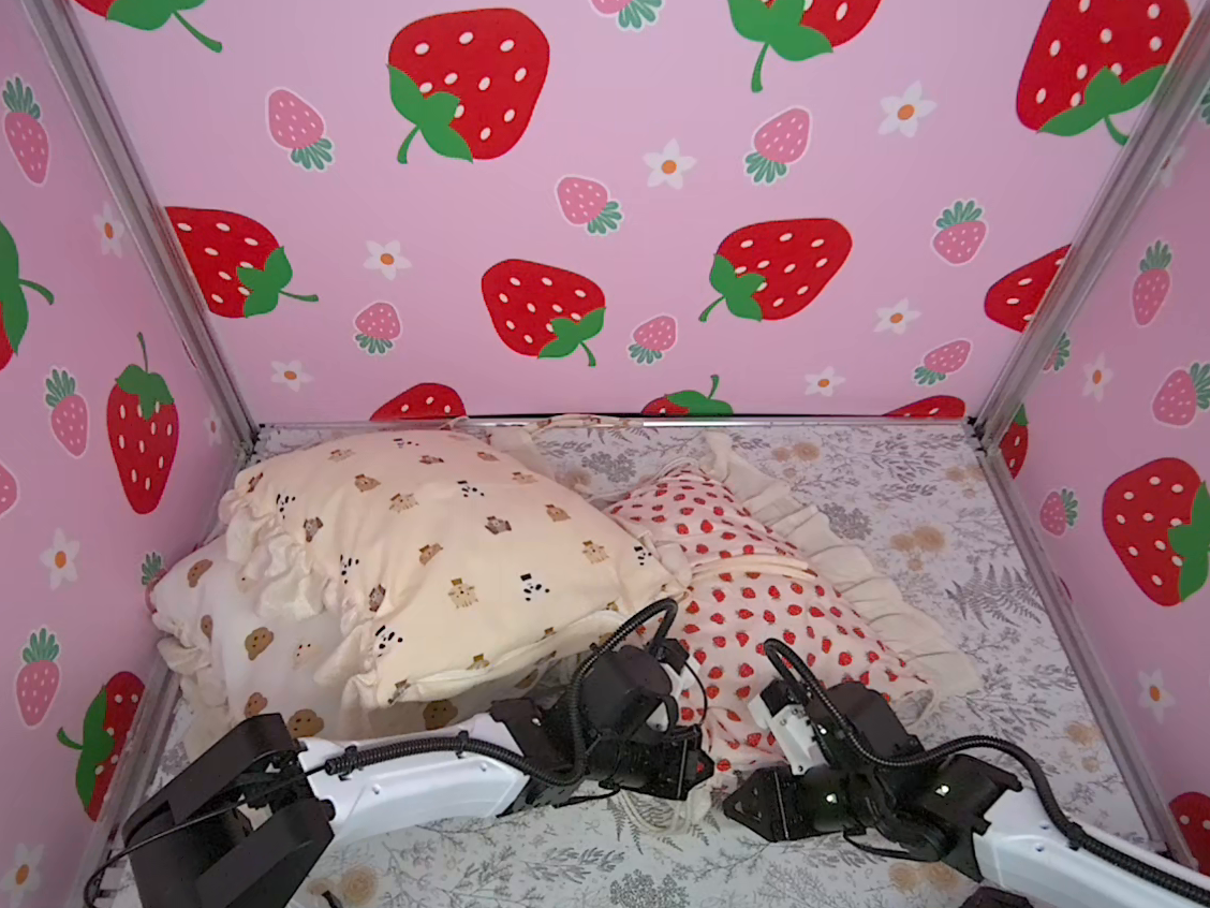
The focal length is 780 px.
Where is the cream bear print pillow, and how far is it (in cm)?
(425, 566), 79.5 cm
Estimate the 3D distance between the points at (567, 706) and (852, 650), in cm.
42.3
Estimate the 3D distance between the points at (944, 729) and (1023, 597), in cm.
24.7
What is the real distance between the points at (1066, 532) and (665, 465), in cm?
57.2
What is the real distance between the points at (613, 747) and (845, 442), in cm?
73.8
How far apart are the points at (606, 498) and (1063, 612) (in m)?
0.655
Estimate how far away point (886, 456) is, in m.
1.213
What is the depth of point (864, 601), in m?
1.026
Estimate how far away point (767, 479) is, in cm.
117.1
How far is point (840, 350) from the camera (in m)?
1.187
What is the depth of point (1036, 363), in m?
1.144
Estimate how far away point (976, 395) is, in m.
1.243
